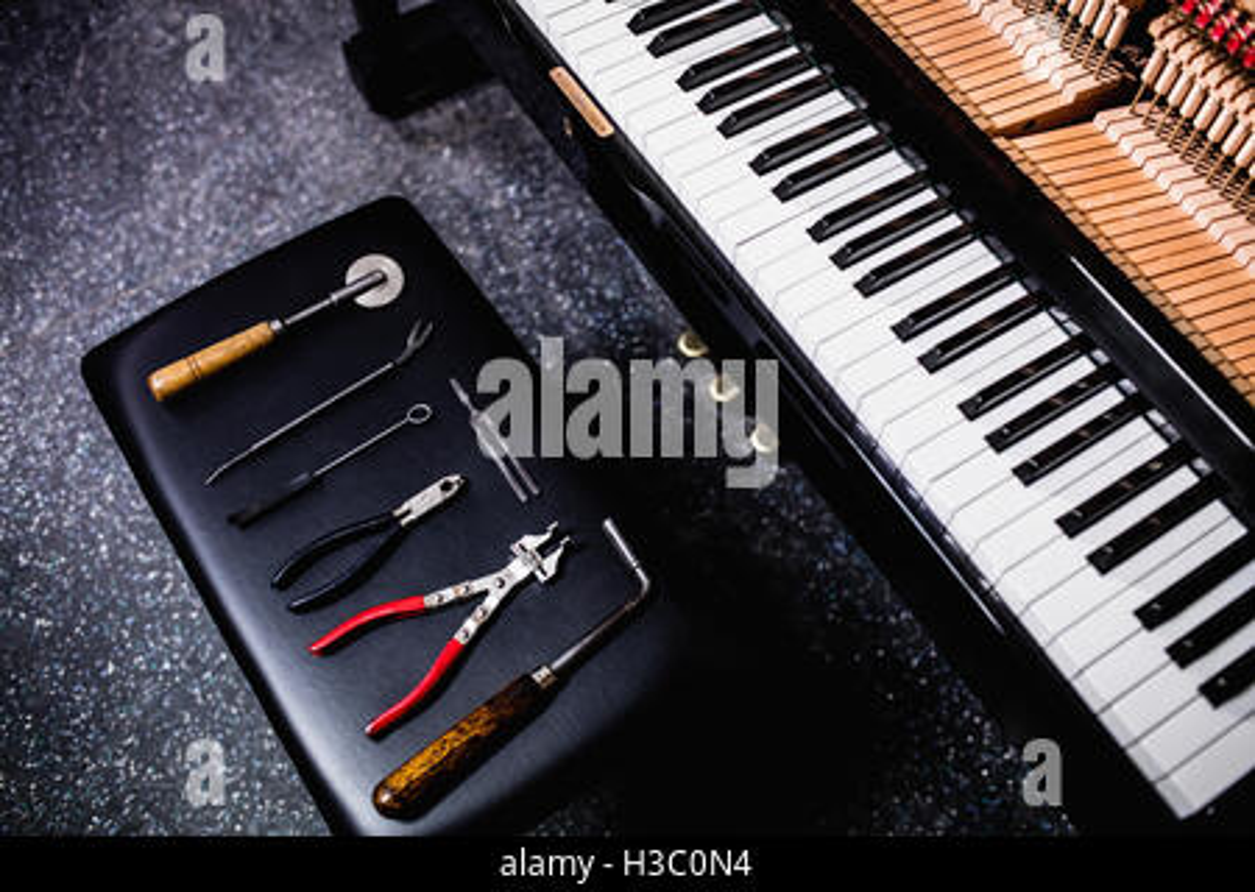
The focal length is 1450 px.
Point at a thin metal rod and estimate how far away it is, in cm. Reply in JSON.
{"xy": [330, 400], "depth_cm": 113.4}
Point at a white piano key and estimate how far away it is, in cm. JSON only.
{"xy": [1130, 600], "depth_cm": 92.7}
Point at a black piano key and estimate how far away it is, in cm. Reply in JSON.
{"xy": [1122, 491], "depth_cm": 94.8}
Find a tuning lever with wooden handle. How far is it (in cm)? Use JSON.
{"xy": [503, 709], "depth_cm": 101.7}
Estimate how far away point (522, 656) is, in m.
1.054
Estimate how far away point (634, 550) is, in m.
1.078
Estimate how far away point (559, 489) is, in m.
1.106
